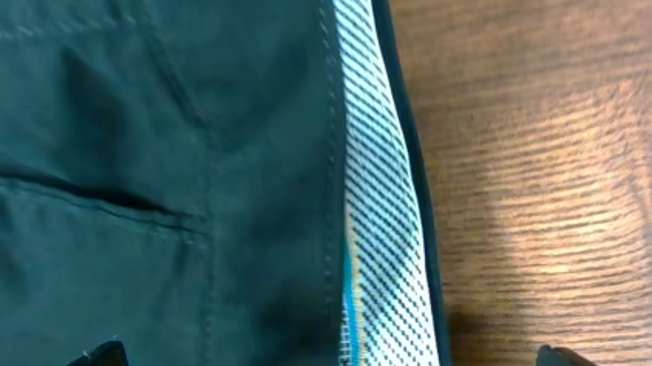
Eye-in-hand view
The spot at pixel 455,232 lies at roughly 5 inches from the camera.
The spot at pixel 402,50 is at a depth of 5 inches.
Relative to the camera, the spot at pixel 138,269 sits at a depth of 6 inches.
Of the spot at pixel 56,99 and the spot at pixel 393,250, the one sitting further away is the spot at pixel 56,99.
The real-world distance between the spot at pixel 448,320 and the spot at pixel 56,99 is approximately 6 inches.
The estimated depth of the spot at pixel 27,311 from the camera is 7 inches.
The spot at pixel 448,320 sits 5 inches from the camera.
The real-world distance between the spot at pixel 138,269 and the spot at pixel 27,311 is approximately 2 inches.
